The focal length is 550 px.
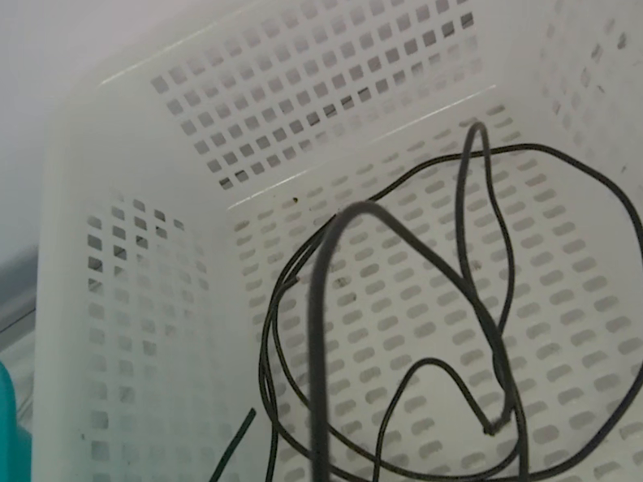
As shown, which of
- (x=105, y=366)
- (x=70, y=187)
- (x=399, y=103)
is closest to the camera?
(x=105, y=366)

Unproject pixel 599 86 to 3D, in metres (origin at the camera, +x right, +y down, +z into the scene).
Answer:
(0.122, -0.064, 0.236)

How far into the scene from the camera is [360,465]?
25.1cm

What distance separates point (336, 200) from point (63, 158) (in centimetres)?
14.3

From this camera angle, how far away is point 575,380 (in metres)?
0.237

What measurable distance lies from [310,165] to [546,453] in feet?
0.603

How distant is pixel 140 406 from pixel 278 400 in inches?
2.97

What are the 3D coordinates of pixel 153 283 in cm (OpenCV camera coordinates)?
(-8.0, 1.8, 26.0)

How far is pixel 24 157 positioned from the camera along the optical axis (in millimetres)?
293

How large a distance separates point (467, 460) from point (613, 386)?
0.067m

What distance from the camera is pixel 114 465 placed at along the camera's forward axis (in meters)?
0.200

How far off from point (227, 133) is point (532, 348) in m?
0.184

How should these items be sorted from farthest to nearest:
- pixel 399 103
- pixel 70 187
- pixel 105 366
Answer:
1. pixel 399 103
2. pixel 70 187
3. pixel 105 366

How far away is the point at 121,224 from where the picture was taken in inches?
10.18

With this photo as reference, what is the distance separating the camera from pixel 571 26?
241 millimetres

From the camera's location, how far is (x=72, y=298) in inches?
8.57

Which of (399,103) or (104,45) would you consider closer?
(104,45)

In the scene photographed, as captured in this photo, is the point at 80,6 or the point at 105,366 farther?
the point at 80,6

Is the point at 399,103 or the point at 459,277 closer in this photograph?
the point at 459,277

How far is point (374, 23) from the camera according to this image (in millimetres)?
272

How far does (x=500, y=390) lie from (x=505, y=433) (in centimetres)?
1.7

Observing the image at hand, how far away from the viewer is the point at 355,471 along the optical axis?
25.1 cm

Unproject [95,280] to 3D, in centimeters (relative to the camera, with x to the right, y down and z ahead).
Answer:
(-9.4, 1.5, 23.0)
